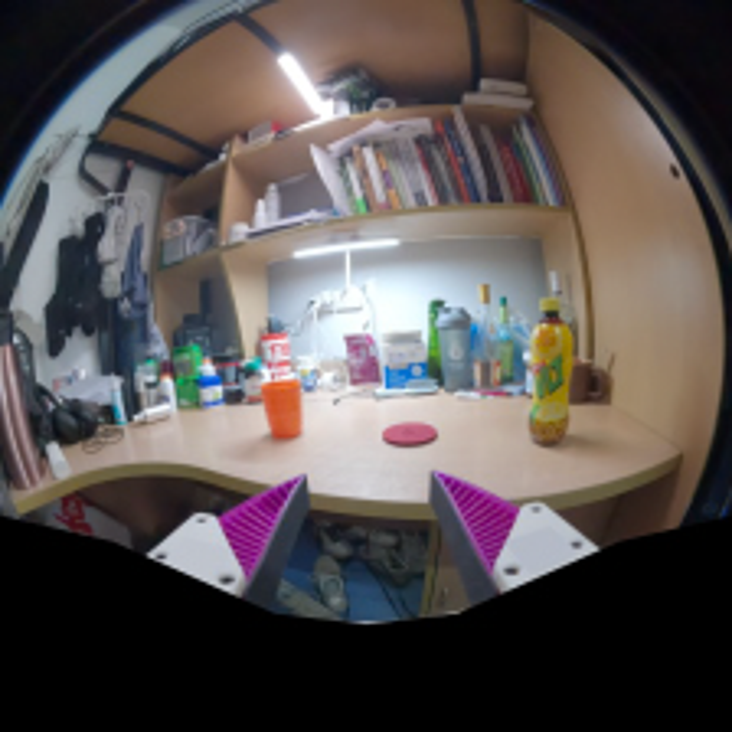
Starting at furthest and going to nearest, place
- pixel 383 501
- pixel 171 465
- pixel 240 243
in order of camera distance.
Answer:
pixel 240 243, pixel 171 465, pixel 383 501

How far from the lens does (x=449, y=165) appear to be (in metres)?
0.59

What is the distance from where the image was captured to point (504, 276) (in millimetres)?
914

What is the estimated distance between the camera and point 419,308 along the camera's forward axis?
1013 mm

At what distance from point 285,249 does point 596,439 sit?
940 mm

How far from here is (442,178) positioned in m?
0.61

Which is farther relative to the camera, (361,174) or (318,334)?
(318,334)

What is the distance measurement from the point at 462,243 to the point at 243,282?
2.562 feet

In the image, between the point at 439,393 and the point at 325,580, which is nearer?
the point at 439,393

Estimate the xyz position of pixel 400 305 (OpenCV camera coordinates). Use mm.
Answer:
(119, -215, 1027)

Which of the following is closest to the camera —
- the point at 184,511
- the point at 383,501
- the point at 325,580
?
the point at 383,501

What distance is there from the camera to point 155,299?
0.84 meters

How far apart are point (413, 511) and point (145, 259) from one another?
1.19 meters

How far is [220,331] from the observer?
0.98m

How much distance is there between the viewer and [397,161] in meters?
0.63

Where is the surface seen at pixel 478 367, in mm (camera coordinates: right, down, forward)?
(282, 8, 690)

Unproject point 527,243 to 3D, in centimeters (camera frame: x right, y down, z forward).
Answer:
(59.4, -44.9, 86.8)

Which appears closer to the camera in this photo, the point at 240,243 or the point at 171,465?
the point at 171,465

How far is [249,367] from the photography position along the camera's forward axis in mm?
733

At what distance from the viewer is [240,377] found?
85.0 centimetres

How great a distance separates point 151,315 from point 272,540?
3.600 ft

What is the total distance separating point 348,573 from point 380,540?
0.685ft

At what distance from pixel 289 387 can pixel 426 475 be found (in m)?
0.27
